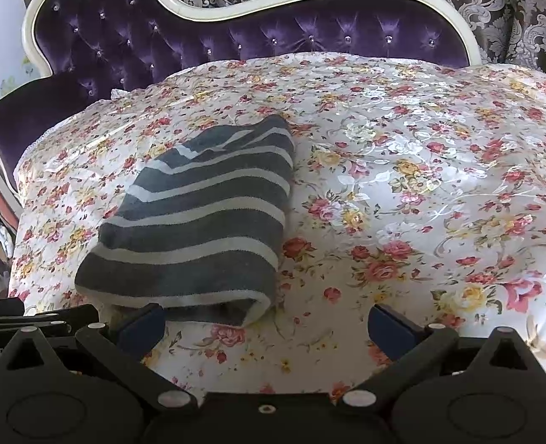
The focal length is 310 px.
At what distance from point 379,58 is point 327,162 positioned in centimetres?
45.4

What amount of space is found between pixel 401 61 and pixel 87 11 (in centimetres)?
87.6

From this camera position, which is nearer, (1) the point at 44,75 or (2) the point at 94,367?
(2) the point at 94,367

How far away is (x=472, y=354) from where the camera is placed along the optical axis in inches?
2.82

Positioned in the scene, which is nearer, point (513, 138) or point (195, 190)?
point (195, 190)

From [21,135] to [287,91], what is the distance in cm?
71.3

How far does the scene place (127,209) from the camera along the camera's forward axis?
268 millimetres

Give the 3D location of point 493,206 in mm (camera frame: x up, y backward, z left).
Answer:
(14, -211, -180)

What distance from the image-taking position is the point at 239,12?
0.682 m

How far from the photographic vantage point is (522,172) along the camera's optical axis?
222mm

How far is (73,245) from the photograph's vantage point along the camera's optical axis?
32.4 cm

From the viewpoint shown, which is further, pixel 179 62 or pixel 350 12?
pixel 179 62

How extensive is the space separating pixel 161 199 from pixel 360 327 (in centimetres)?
19.5

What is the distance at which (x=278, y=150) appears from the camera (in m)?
0.281

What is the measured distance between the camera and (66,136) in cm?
59.6

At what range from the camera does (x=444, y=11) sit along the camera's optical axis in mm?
513

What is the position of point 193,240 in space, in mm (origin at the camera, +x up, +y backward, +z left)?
(-13, -218, 57)
